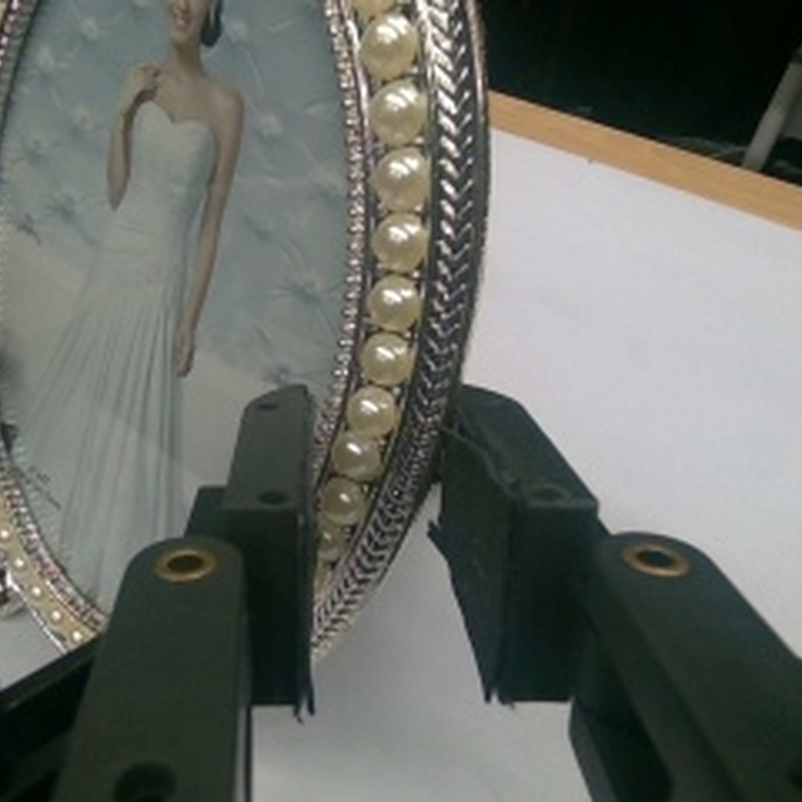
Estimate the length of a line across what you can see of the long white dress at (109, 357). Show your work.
Physical size ≈ 8.5 cm
Edges: (89, 592), (124, 195)
Size in pixels = √((124 - 89)² + (592 - 195)²) = 399 px
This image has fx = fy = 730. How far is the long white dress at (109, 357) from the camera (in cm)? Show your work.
Depth = focal length × physical size / size in pixels = 730 × 8.5 / 399 = 15.6 cm
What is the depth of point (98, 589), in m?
0.157
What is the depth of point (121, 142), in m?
0.134
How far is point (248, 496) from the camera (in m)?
0.074
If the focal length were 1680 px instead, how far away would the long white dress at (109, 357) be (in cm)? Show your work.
Depth = focal length × physical size / size in pixels = 1680 × 8.5 / 399 = 35.8 cm
